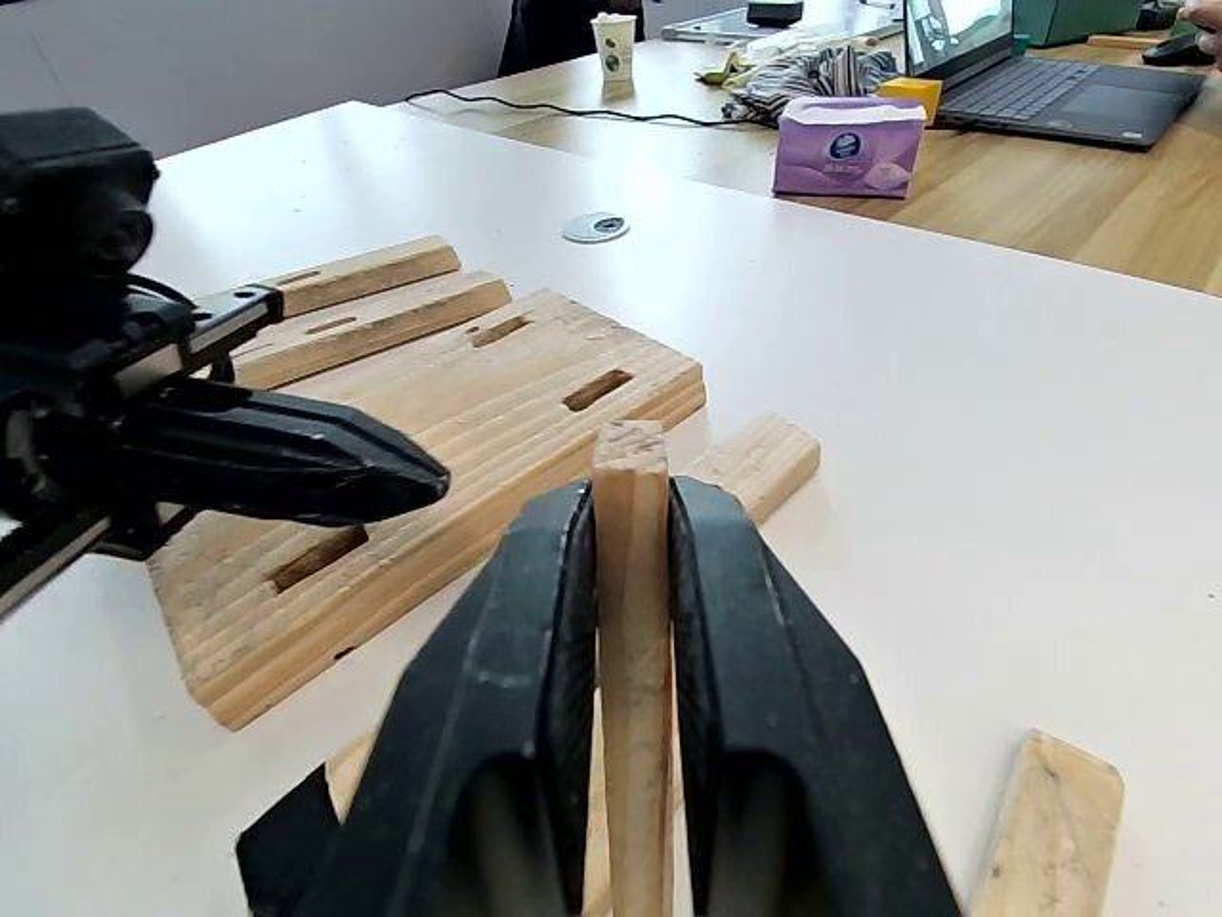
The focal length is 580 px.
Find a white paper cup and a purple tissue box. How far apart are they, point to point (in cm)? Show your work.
White paper cup: pixel (621, 42), depth ≈ 98.3 cm
Purple tissue box: pixel (850, 148), depth ≈ 50.6 cm
Offset in the image plane ≈ 48.8 cm
Depth offset = 98.3 - 50.6 = 47.7 cm
Total distance = √(offset in the image plane² + depth offset²) = √(48.8² + 47.7²) = 68.2 cm
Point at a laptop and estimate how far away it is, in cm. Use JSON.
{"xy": [957, 39], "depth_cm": 71.6}
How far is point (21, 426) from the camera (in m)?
0.129
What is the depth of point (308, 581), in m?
0.210
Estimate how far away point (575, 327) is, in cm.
33.2
